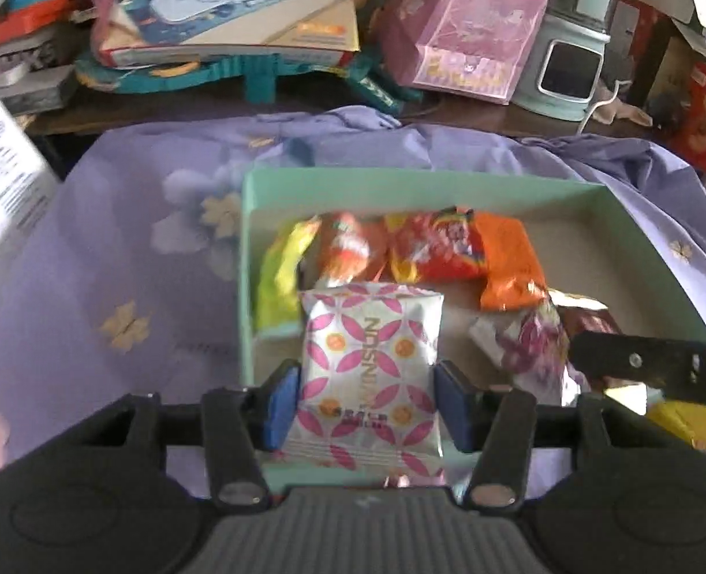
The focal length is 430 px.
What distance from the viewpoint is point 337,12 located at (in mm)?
457

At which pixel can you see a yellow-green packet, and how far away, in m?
[278,276], 0.299 m

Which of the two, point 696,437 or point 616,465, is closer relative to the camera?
point 616,465

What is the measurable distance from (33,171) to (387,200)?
46.2cm

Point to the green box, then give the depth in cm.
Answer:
(419,187), 37.7 cm

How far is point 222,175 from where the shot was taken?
41.3 centimetres

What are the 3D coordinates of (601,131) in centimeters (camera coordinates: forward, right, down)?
(64.0, 44.6, -27.5)

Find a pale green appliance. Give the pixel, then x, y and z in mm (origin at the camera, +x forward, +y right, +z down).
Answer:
[578,28], at (508, 350, -397)

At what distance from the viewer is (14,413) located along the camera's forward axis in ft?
0.737

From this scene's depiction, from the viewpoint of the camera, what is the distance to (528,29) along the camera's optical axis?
0.507m

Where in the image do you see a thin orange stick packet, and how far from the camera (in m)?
(511, 263), 0.349 m

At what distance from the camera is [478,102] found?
0.606 meters

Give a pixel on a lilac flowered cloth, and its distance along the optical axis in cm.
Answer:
(131, 242), 33.8 cm

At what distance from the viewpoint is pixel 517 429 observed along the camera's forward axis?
0.082 meters

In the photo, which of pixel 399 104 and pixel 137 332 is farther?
pixel 399 104

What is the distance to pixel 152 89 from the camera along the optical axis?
42.7 cm

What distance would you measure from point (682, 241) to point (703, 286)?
0.247 ft

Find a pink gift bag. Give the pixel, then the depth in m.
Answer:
(471, 22), 0.466 m

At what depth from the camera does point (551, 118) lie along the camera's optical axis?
2.053 ft

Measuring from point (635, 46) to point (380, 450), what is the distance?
3.438 feet

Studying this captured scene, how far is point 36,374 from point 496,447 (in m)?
0.313

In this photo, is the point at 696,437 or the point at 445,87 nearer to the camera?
the point at 696,437

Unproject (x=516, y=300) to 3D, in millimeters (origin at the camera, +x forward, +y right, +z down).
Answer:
(331, 132, 12)
